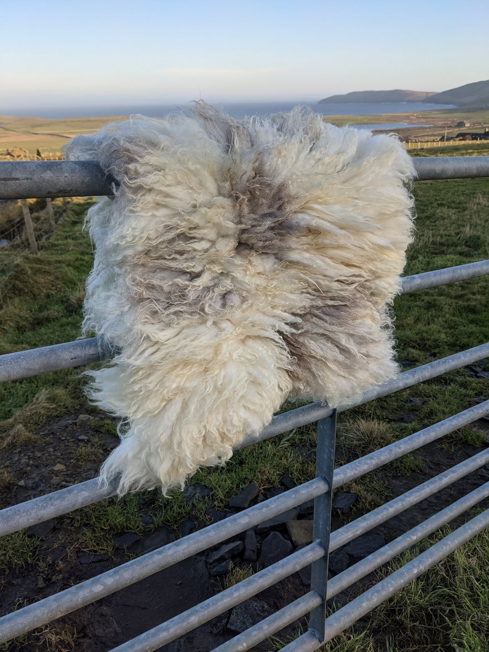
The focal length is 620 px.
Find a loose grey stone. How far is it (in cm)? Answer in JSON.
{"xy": [248, 615], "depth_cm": 229.6}
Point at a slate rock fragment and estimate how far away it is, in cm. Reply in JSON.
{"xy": [364, 545], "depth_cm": 258.6}
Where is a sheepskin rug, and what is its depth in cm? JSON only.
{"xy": [239, 278], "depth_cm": 131.5}
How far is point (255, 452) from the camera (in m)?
3.139
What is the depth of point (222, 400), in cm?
131.0
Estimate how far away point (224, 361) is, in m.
1.307
